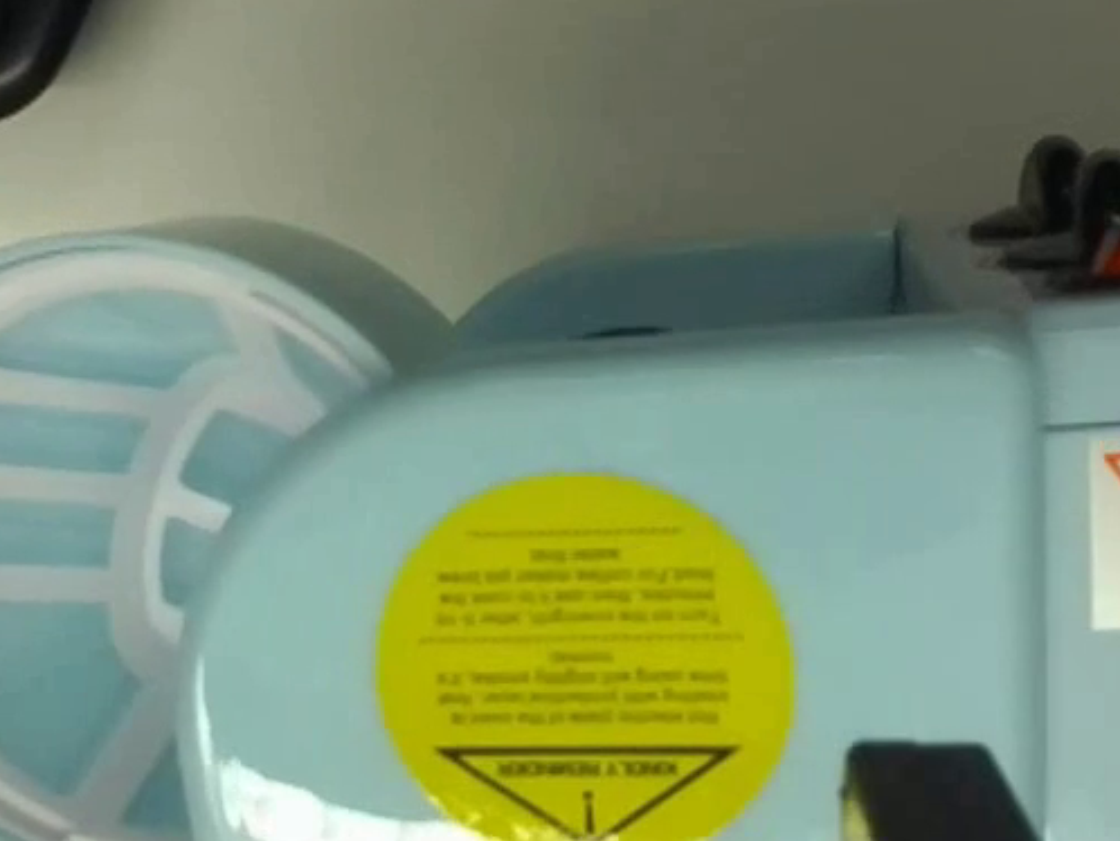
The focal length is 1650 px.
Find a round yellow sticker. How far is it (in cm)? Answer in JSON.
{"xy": [585, 641], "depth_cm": 25.1}
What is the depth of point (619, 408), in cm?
24.0
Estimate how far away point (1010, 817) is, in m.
0.149
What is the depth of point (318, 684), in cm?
25.8
